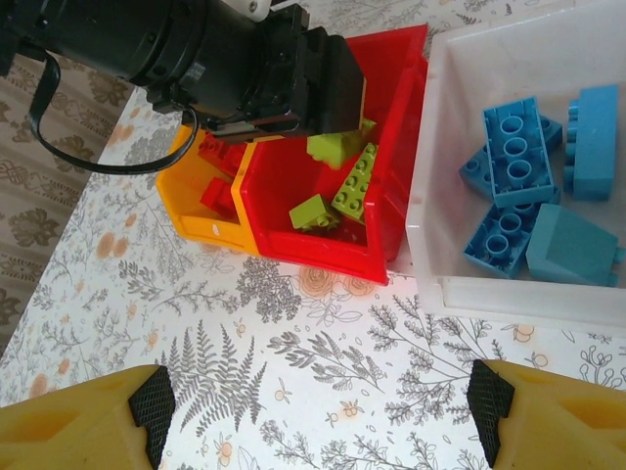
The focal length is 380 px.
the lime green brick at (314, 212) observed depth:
31.4 centimeters.
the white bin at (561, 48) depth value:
23.6 centimeters.
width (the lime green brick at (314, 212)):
3.4 centimeters.
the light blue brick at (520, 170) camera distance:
23.1 centimeters.
